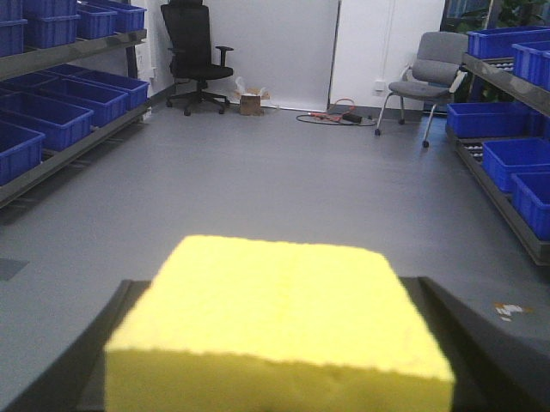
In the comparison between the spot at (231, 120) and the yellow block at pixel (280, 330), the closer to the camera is the yellow block at pixel (280, 330).
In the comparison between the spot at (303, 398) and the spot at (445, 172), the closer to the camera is the spot at (303, 398).
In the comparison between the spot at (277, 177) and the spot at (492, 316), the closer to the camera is the spot at (492, 316).
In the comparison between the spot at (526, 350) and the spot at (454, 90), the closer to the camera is the spot at (526, 350).
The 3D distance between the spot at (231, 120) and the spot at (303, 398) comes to 3.9 metres.
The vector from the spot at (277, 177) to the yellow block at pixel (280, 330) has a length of 2.6 metres.
